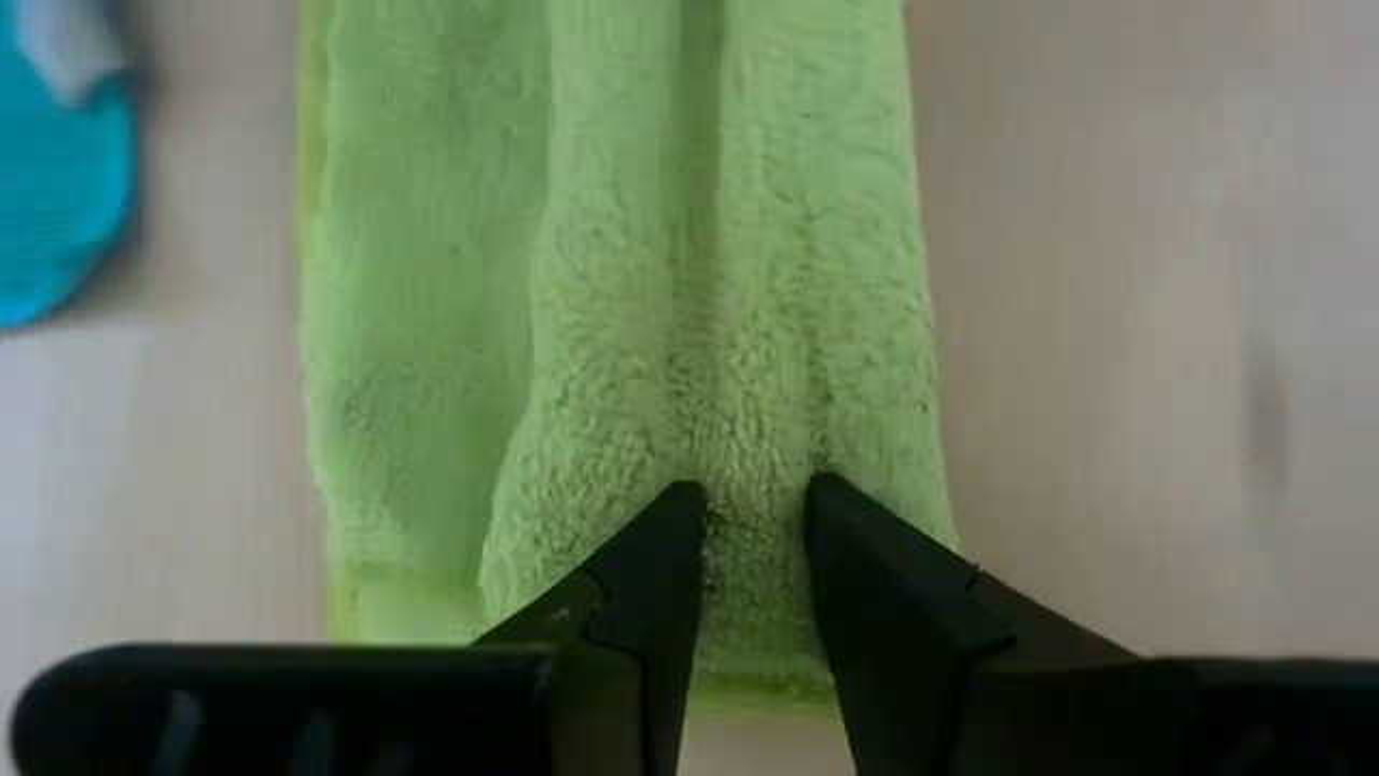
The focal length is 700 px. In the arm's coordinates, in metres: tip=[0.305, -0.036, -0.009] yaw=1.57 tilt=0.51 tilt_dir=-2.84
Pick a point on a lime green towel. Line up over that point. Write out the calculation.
Lime green towel: at (753, 486)
Going straight down, the gripper lands at: (760, 517)
Gap right in the image ≈ 0.000 m
Gap up in the image ≈ 0.005 m
Image right, in the arm's axes = (cos(yaw), sin(yaw)) = (cos(1.57), sin(1.57)) = (0.001, 1.000)
Image up, in the arm's axes = (-sin(yaw), cos(yaw)) = (-1.000, 0.001)
Move = gap right × image right + gap up × image up = 0.000 × (0.001, 1.000) + 0.005 × (-1.000, 0.001) = (-0.005, 0.000) m
Target = tip + move = (0.305, -0.036) + (-0.005, 0.000) = (0.300, -0.036) m
Distance to move = √((-0.005)² + 0.000²) = 0.005 m
Lined up to begin with (within 0.02 m)? 0.005 < 0.02, so yes
